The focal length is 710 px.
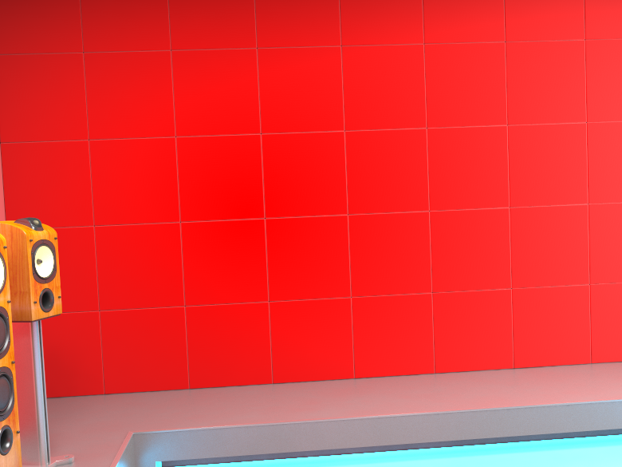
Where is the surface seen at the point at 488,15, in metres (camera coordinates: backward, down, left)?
(-4.31, -1.31, -1.07)

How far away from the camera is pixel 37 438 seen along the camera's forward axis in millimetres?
2915

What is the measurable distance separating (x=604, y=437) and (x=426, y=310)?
1.20m

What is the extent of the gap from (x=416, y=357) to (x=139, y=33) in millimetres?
2531

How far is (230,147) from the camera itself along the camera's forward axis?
13.7 feet

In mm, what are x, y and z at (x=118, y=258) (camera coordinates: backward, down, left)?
(-4147, 146, 1133)

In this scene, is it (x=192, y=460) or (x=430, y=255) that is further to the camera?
(x=430, y=255)

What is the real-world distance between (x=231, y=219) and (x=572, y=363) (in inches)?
90.6

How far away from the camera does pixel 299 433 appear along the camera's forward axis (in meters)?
3.47

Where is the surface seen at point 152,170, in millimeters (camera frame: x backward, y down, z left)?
(-4151, -369, 928)

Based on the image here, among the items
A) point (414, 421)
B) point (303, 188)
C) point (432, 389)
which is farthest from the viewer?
point (303, 188)

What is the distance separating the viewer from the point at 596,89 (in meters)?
4.38

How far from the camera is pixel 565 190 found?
4384mm

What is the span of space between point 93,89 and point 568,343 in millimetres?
3257

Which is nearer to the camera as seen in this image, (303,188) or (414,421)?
(414,421)

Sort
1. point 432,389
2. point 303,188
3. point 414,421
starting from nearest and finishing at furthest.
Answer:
point 414,421
point 432,389
point 303,188

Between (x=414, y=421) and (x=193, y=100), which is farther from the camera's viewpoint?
(x=193, y=100)

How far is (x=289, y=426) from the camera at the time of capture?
3.46 metres

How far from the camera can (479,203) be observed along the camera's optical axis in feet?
14.2

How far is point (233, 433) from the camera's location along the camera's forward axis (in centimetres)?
344

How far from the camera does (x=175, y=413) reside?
3705 mm

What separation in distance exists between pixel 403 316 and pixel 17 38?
277 centimetres

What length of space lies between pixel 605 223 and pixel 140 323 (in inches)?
115
